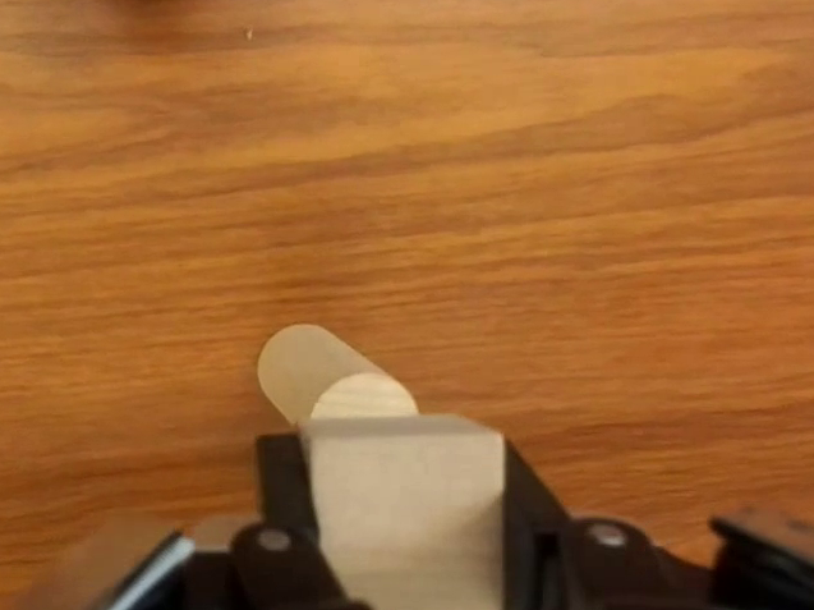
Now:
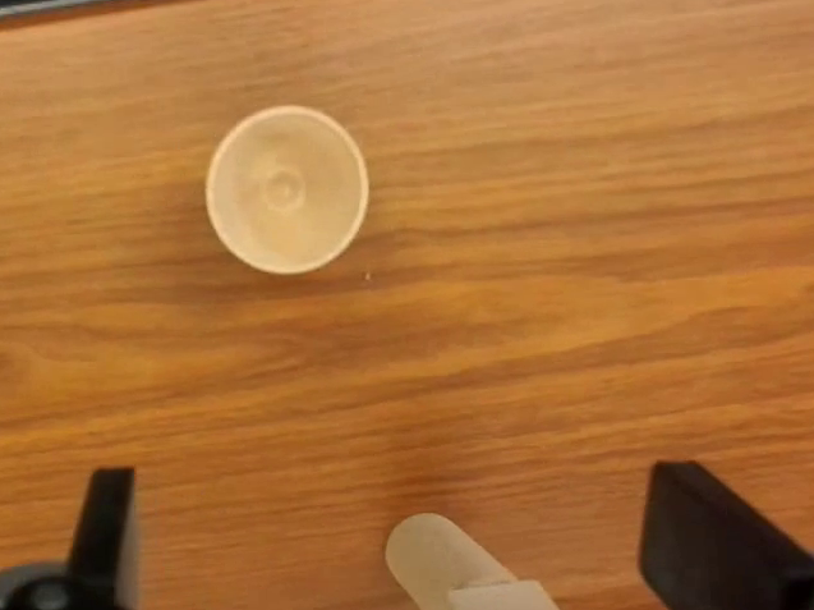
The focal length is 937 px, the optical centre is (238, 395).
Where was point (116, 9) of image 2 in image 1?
out of view
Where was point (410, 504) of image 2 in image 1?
[288, 311]
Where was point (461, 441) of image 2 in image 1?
[349, 240]
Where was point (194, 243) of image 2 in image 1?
out of view
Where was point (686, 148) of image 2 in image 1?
out of view
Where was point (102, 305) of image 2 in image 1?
out of view
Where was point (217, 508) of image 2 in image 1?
[69, 307]
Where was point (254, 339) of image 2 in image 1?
[114, 103]
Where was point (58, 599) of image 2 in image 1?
on the gripper
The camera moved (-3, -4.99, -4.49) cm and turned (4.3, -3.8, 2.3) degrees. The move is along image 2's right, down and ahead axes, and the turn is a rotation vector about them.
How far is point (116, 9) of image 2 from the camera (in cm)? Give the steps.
Same point in image 1: out of view, so can't triangulate
Depth by eye ≈ 33.9 cm
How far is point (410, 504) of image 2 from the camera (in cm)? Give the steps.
Same point in image 1: (288, 311)
Lens distortion: small
Without the rotation = (288, 311) rotated by (-4.3, 3.8, -2.3) degrees = (348, 378)
Shift in y = 378 − 504 = -126 px
Pixels from centre = 378 − 395 = -17 px
Depth = (focal length × move down − pixels from centre × move ahead) / shift = (937 × (-4.99) − (-17) × (-4.49)) / (-126) = (-4675.63 − 76.33) / (-126) = -4751.96 / (-126) = 37.7 cm
